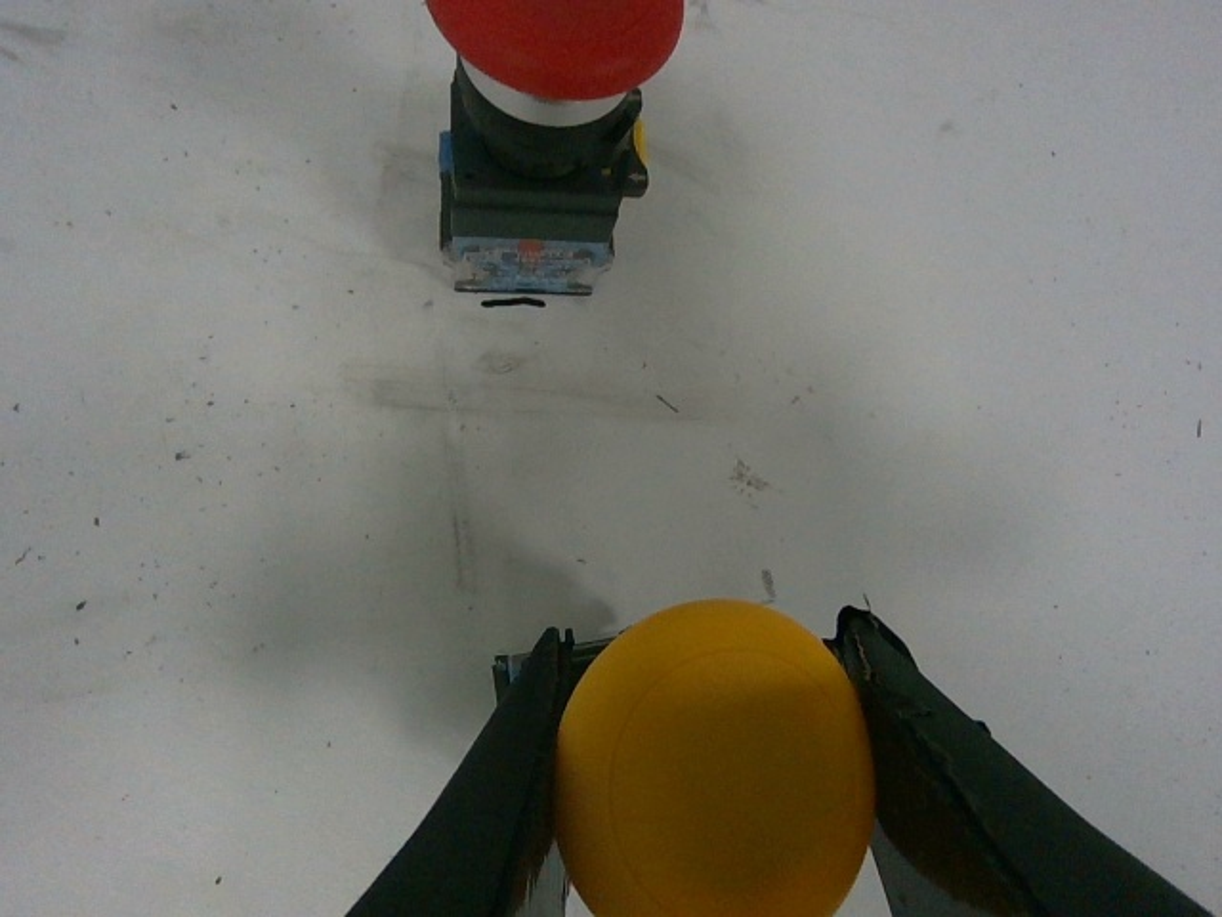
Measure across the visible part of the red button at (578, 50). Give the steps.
True span ≈ 3.2 cm
Edges: (457, 50), (671, 50)
Span in pixels = 671 - 457 = 214 px
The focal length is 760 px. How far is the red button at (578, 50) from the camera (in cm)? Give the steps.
Depth = focal length × true span / span in pixels = 760 × 3.2 / 214 = 11.4 cm
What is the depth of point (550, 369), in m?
0.18
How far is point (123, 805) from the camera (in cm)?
14.3
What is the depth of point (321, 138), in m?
0.18
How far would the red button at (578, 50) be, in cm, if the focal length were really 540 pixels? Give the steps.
Depth = focal length × true span / span in pixels = 540 × 3.2 / 214 = 8.1 cm
